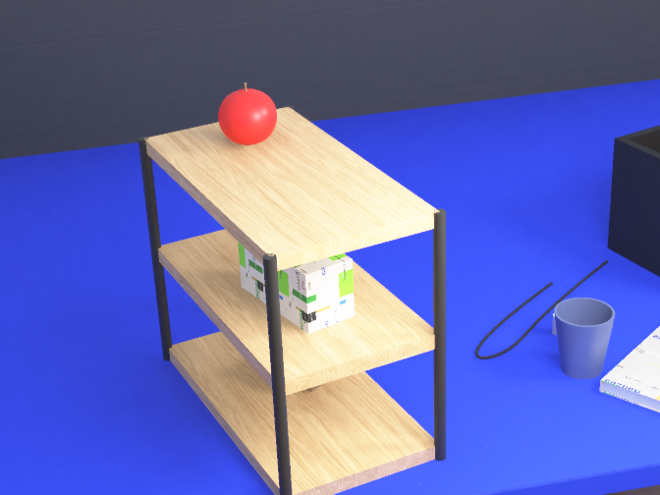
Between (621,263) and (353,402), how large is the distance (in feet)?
1.704

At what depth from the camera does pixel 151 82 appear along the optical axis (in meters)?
2.267

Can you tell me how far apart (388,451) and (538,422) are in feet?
0.620

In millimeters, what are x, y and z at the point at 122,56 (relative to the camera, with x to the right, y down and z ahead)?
(-359, -330, 2235)

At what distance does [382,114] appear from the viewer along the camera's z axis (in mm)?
2383

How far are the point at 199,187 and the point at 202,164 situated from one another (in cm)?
6.1

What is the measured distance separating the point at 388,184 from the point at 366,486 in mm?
326

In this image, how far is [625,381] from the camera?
5.029ft

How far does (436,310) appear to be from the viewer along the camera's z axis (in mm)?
1350

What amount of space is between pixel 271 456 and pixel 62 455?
24.5 cm

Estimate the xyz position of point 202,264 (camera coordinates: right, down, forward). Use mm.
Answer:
(-150, 20, 1530)

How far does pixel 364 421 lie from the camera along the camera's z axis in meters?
1.477

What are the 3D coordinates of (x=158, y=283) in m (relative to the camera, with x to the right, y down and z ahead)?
(-0.211, 0.044, 1.593)

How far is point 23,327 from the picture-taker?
173.4 cm

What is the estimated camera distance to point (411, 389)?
156.5 centimetres

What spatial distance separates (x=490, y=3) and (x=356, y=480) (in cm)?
120.0

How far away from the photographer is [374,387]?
1.540 metres

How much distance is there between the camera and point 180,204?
2.066m
